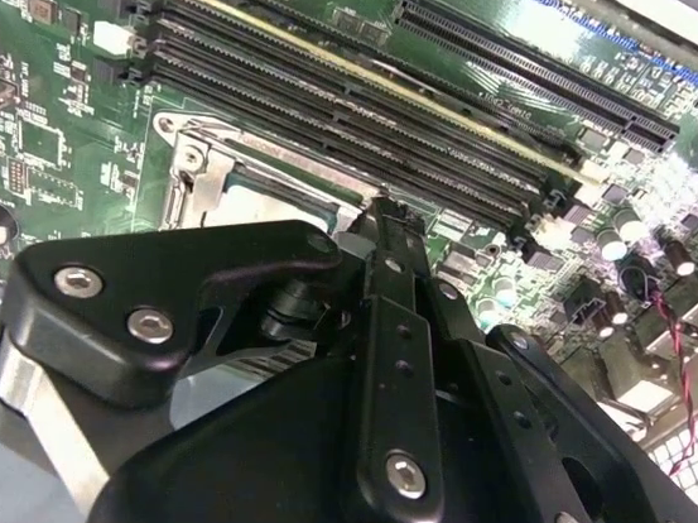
Question: What's the 3D distance pixel [230, 94] to pixel [449, 5]? Give it in centimeters.
Answer: 7.3

Question: What is the Euclidean distance between pixel [201, 34] and pixel [347, 413]? Give it in centimeters.
Answer: 12.8

Question: Give me the range from the camera to pixel [230, 94]. Give it in centimeters.
Answer: 16.3

Question: Pixel [502, 359]: how much farther than pixel [347, 413]? Give it in centimeters.
Answer: 2.4

